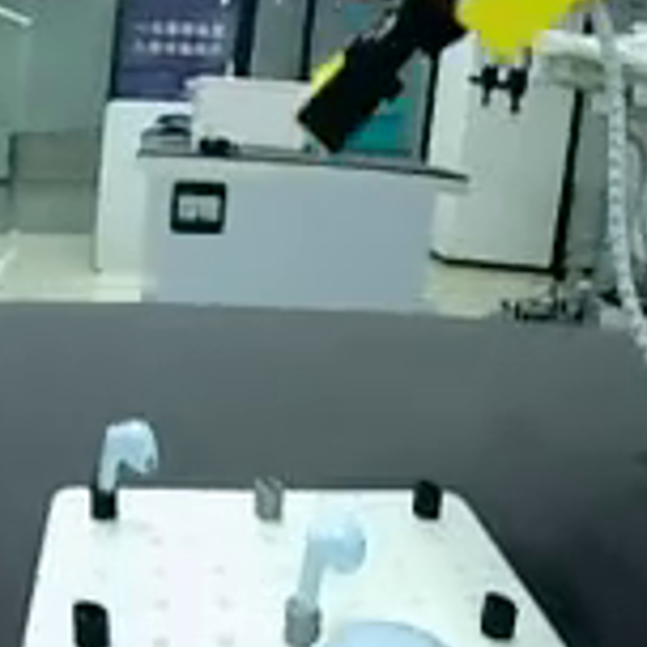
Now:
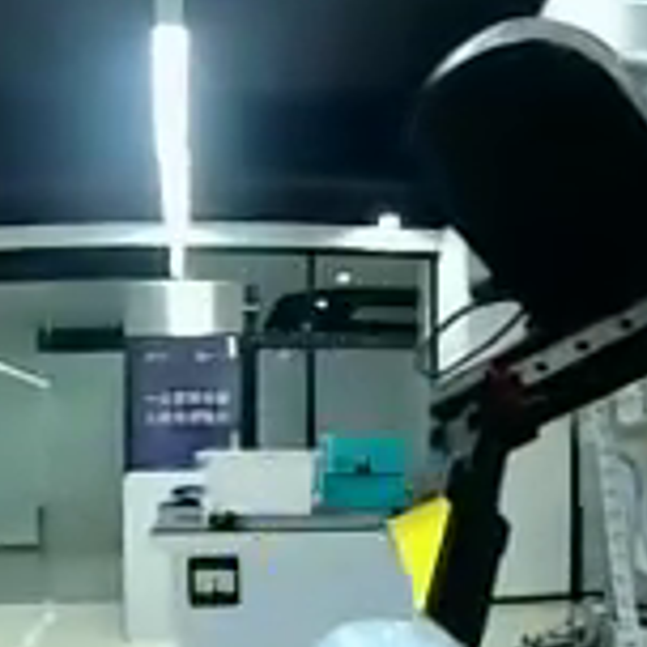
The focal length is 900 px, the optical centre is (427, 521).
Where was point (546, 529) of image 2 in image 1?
[535, 201]
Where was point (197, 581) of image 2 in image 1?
[181, 206]
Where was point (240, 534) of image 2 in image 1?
[230, 160]
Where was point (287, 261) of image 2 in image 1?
out of view
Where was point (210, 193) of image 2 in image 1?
out of view
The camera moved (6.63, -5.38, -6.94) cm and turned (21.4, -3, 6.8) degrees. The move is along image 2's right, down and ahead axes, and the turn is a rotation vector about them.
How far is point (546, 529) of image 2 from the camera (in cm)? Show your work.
Same point in image 1: (535, 201)
Lens distortion: too large to triangulate
Depth ≈ 468.0 cm
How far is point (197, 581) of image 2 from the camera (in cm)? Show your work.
Same point in image 1: (181, 206)
Lens distortion: too large to triangulate
Depth ≈ 251.6 cm
